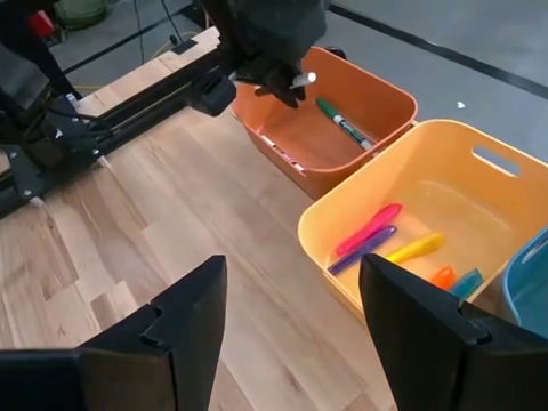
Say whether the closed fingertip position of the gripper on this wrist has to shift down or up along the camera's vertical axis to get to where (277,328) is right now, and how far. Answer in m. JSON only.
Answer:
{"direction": "down", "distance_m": 0.099}

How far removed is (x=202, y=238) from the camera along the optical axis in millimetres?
434

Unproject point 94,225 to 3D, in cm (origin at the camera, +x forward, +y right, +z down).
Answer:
(47.4, -23.5, 2.6)

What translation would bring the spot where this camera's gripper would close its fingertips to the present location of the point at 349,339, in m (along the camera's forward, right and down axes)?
(0.228, 0.062, 0.103)

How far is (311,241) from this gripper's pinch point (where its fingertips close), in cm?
23.1

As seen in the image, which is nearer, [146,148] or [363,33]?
[146,148]

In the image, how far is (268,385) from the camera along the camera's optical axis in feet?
1.070

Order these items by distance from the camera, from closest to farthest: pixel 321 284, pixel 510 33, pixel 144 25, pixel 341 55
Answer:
pixel 321 284
pixel 341 55
pixel 510 33
pixel 144 25

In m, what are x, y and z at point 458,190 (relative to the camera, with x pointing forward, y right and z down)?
(0.402, 0.197, -0.016)

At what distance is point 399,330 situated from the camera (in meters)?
0.083

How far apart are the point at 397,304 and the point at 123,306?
0.378m

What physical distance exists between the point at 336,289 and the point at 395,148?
15.0 centimetres

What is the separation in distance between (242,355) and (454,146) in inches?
11.53

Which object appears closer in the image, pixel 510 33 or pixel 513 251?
pixel 513 251

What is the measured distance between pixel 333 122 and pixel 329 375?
1.037 feet

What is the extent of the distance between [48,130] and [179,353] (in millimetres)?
543

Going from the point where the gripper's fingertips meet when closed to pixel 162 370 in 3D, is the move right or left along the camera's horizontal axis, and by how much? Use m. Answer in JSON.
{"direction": "left", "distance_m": 0.024}

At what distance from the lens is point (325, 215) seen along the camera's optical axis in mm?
351

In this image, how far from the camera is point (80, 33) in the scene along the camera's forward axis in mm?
2810

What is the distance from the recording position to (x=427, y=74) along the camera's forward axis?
1.867m

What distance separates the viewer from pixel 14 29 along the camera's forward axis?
697 millimetres

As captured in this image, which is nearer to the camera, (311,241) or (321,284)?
(311,241)

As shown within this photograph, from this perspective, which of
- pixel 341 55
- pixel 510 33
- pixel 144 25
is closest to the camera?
pixel 341 55

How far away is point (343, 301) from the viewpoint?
0.346 metres

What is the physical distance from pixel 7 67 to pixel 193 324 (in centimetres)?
49.9

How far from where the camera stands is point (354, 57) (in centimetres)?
209.5

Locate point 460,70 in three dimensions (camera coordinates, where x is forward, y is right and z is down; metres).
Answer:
(1.844, 0.917, -0.666)
